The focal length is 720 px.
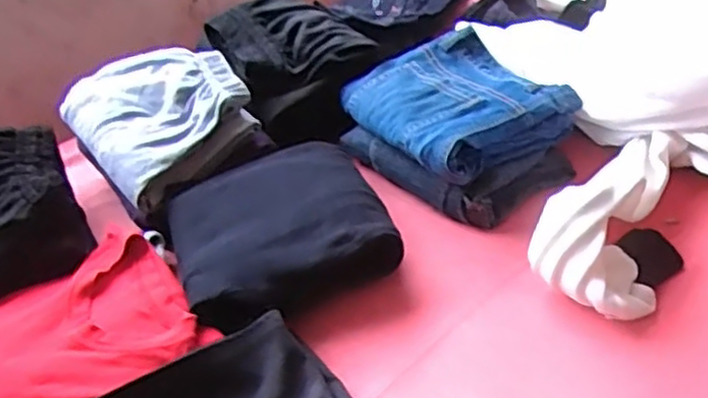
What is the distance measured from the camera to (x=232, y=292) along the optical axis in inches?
27.29

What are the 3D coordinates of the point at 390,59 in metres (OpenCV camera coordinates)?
(0.048, -0.178, 0.925)

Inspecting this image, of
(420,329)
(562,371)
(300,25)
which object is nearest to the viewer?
(562,371)

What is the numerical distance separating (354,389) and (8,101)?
2.860ft

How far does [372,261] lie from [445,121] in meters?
0.181

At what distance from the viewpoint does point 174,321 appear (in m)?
0.683

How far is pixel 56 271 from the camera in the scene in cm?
79.7

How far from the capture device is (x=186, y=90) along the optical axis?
875 mm

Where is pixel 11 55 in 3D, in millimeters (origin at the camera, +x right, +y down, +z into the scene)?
(-542, -227, 1216)

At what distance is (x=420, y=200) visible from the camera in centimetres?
83.2

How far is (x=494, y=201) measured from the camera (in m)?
0.784

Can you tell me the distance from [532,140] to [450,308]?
226 millimetres

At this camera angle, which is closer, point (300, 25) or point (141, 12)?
point (300, 25)

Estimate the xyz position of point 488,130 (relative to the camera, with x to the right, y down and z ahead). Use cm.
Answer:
(14.3, -7.2, 75.6)

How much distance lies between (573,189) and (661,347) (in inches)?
6.55

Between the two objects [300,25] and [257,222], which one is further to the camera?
[300,25]

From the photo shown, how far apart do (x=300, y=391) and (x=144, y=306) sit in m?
0.180

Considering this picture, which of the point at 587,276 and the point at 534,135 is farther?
the point at 534,135

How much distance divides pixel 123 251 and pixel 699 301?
577mm

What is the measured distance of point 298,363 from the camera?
0.647 m

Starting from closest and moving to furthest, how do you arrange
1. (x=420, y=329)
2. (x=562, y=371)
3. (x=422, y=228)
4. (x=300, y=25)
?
(x=562, y=371) → (x=420, y=329) → (x=422, y=228) → (x=300, y=25)

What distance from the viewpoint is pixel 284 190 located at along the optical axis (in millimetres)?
742

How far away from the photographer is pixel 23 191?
2.633 ft
